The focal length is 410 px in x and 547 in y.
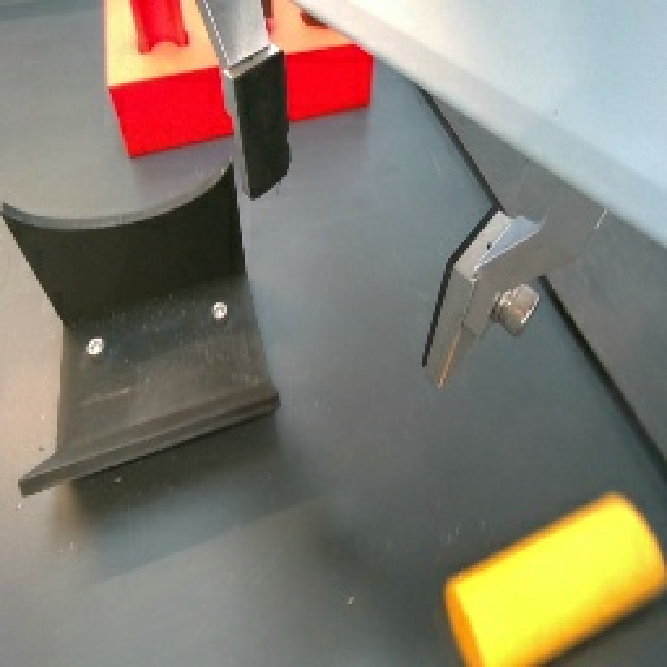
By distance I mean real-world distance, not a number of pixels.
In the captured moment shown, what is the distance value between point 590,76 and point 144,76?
1.114 ft

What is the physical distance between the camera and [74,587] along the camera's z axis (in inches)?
7.64

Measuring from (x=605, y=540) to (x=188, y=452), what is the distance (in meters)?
0.21

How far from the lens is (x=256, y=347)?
10.01 inches

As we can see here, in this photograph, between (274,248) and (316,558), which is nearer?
(316,558)

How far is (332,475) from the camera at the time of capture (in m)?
0.23

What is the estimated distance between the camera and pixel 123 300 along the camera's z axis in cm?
26.1

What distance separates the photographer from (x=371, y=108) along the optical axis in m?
0.40

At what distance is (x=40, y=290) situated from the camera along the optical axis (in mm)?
279

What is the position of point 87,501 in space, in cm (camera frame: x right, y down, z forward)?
(-12.6, 6.7, 21.3)

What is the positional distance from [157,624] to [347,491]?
0.10 metres

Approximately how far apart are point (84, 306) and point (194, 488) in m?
0.12

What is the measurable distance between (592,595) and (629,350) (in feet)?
0.41

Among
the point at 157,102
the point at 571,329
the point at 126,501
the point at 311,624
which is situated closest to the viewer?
the point at 311,624

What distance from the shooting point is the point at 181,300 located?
0.881ft

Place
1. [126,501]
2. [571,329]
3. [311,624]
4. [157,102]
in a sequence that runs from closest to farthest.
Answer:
[311,624] < [126,501] < [571,329] < [157,102]

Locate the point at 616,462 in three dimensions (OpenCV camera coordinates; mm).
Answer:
(169, 56, 234)

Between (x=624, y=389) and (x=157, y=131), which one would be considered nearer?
(x=624, y=389)

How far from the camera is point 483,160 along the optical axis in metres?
0.34

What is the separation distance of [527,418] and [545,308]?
0.07 metres

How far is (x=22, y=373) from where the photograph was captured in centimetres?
24.7

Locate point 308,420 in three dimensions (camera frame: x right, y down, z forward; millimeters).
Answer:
(-10, 39, 240)
